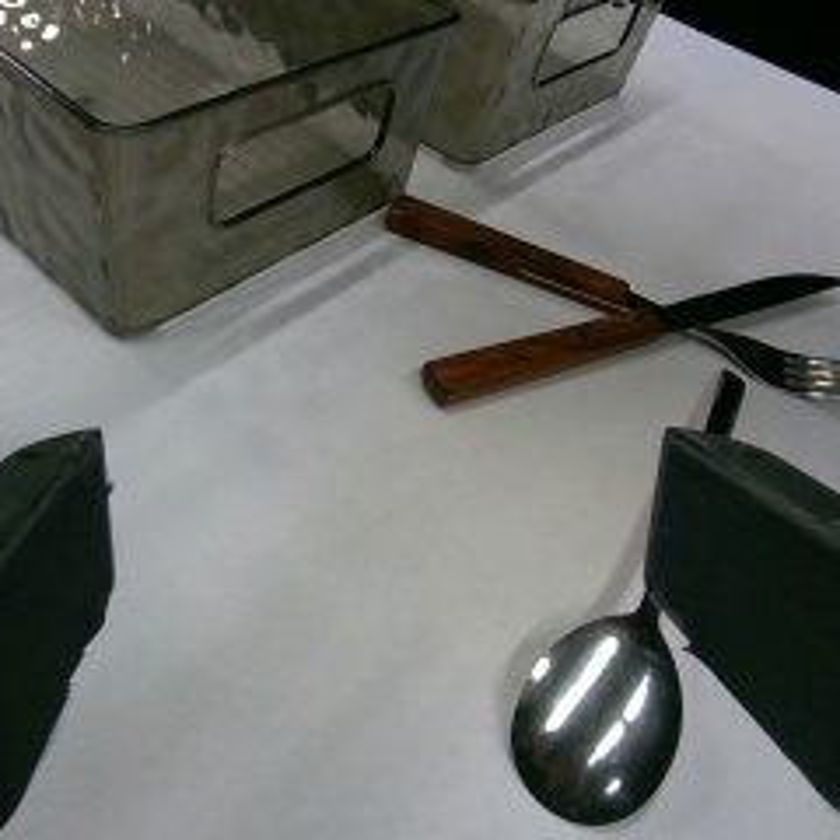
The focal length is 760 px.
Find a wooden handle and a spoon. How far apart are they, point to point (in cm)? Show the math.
Wooden handle: pixel (467, 376), depth: about 24.9 cm
Spoon: pixel (596, 715), depth: about 18.8 cm
Offset in the image plane: about 9.0 cm
Depth offset = 24.9 - 18.8 = 6.1 cm
Distance = sqrt(offset in the image plane^2 + depth offset^2) = sqrt(9.0^2 + 6.1^2) = 10.9 cm
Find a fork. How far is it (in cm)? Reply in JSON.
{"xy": [803, 376], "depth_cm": 28.4}
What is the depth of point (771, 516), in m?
0.08
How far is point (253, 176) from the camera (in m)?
0.31
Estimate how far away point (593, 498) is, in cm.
23.7
